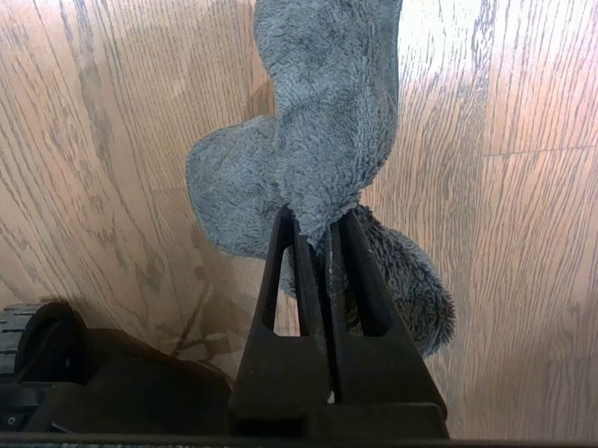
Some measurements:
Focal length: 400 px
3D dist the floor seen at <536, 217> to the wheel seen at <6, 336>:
24.8 in
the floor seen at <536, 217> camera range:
19.7 in
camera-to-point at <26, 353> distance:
17.0 in
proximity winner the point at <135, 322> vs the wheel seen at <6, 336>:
the wheel seen at <6, 336>
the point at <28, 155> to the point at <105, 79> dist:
5.2 in
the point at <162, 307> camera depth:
20.8 in
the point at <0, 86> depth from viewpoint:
16.1 in
